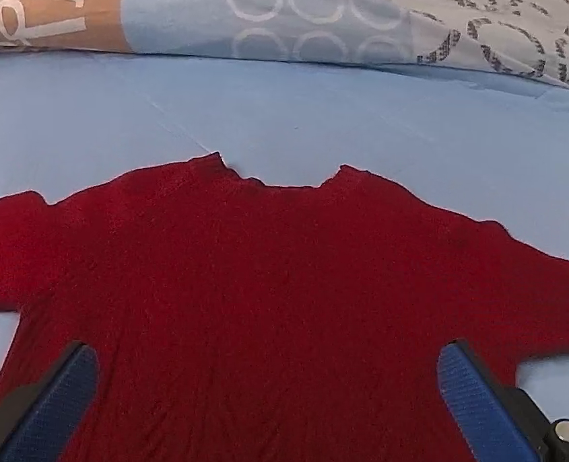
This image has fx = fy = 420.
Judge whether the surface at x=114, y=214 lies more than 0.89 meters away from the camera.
No.
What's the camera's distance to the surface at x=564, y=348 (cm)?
29.9 centimeters.
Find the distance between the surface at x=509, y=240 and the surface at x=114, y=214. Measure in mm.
400 millimeters.
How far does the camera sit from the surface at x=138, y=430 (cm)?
24.4 centimeters.
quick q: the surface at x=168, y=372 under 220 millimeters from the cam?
No.
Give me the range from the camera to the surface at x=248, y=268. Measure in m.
0.344 meters.
